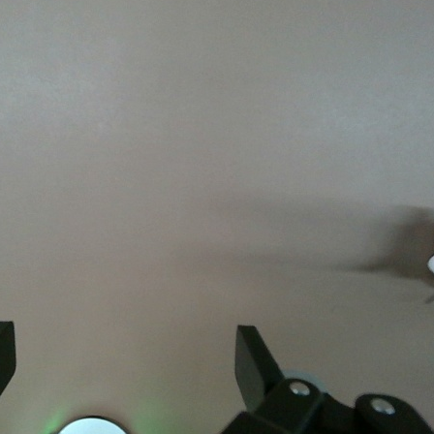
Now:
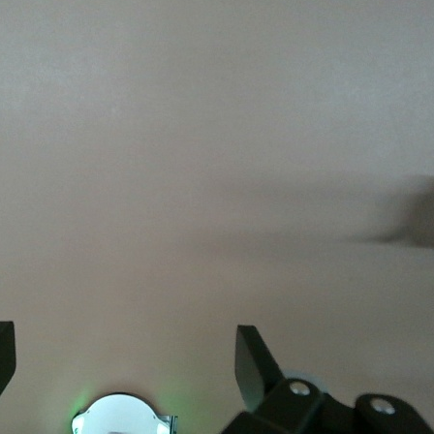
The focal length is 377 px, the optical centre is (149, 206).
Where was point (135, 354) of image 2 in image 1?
[111, 376]
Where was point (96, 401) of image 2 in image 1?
[68, 425]
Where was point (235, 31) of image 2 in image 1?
[226, 53]
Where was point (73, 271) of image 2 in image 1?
[51, 288]
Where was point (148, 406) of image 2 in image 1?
[123, 431]
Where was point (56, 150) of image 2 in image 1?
[40, 163]
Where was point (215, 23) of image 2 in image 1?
[206, 45]
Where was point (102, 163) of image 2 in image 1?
[86, 178]
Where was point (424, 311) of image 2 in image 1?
[407, 343]
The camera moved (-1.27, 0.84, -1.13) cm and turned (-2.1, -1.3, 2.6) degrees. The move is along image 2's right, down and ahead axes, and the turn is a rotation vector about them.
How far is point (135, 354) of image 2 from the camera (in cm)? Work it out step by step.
Match in image 1: (111, 376)
Lens distortion: small
With the camera's turn undone = (111, 376) rotated by (2.1, 1.3, -2.6) degrees = (127, 361)
Shift in x = 127 - 135 = -8 px, too small to triangulate
Estimated depth ~ 67.8 cm
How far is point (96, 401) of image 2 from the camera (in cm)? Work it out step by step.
Match in image 1: (68, 425)
Lens distortion: small
With the camera's turn undone = (68, 425) rotated by (2.1, 1.3, -2.6) degrees = (88, 409)
Shift in x = 88 - 96 = -8 px, too small to triangulate
Estimated depth ~ 68.2 cm
